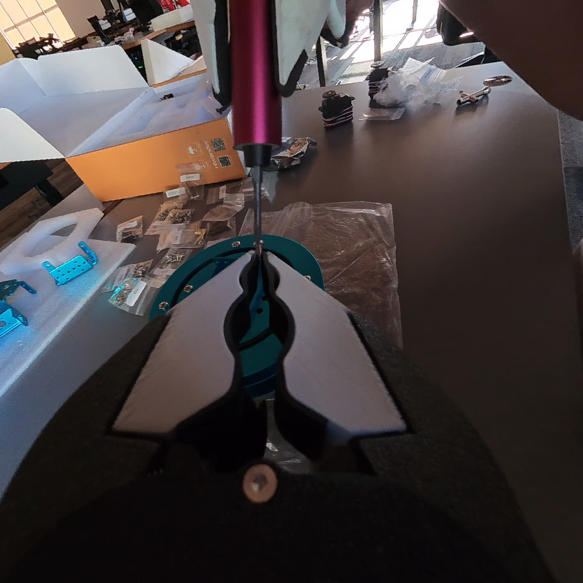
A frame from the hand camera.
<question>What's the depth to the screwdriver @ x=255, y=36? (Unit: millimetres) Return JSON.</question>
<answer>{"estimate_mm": 105}</answer>
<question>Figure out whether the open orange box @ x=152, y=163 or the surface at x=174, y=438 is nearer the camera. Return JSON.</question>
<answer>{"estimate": "surface at x=174, y=438"}</answer>
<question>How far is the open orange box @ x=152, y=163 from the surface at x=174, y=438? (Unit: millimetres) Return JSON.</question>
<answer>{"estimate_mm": 479}</answer>
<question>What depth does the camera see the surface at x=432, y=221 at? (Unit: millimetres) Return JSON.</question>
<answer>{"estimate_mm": 314}</answer>
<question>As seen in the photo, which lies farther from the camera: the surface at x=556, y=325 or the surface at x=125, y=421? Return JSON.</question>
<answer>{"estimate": "surface at x=556, y=325"}</answer>
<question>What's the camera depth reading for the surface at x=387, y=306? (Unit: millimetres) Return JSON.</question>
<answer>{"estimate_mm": 260}</answer>
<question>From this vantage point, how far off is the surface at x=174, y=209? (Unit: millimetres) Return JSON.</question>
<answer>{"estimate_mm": 432}</answer>
